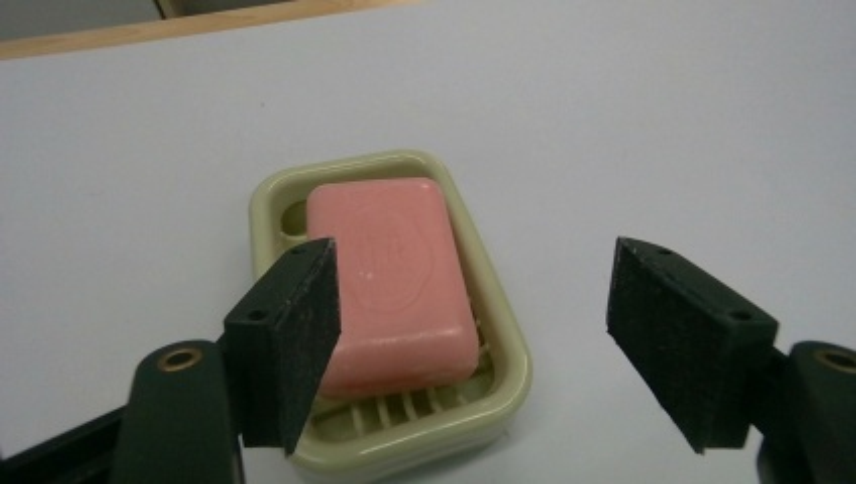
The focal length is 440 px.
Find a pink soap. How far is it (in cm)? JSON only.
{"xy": [392, 281], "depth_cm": 14.5}
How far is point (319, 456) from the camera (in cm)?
12.6
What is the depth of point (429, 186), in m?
0.170
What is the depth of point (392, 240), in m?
0.154
